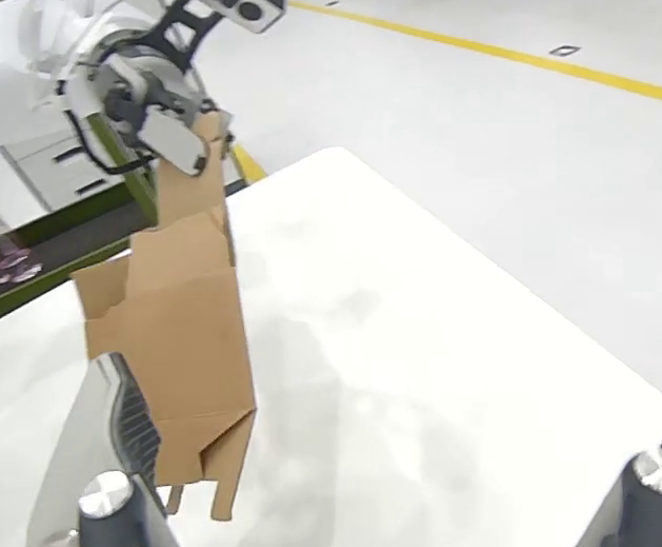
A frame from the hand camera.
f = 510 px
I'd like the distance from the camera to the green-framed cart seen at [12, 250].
1.078 m
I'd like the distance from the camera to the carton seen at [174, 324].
0.301 m
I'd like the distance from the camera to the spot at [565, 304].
1.191 m
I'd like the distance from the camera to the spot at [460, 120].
2.031 m
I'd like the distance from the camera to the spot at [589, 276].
1.231 m
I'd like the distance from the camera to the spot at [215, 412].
0.282 m
